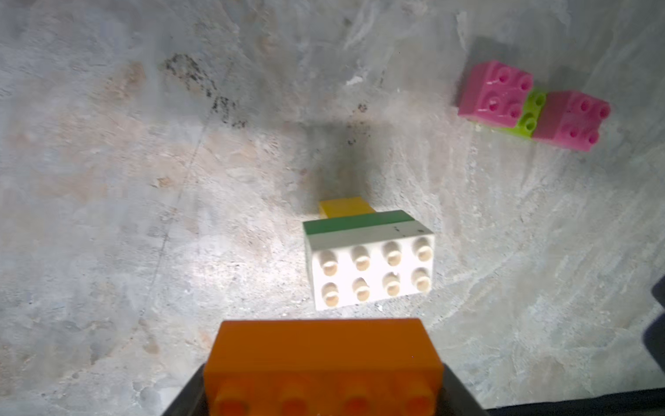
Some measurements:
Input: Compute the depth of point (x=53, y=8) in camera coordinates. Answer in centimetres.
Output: 15.7 cm.
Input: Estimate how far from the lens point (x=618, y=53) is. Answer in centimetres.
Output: 23.7 cm.
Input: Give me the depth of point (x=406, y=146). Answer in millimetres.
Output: 223 mm.
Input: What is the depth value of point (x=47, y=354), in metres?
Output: 0.207 m.
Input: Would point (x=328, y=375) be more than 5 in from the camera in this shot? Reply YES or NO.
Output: NO.
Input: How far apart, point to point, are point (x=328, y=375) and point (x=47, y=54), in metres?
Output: 0.222 m.
